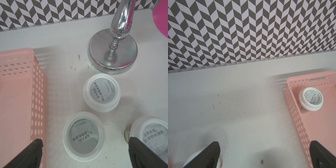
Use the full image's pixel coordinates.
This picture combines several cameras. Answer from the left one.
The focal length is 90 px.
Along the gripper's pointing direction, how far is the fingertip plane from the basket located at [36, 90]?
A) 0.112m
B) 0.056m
A
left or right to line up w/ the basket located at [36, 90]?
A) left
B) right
A
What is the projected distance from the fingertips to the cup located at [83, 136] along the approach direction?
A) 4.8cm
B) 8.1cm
A
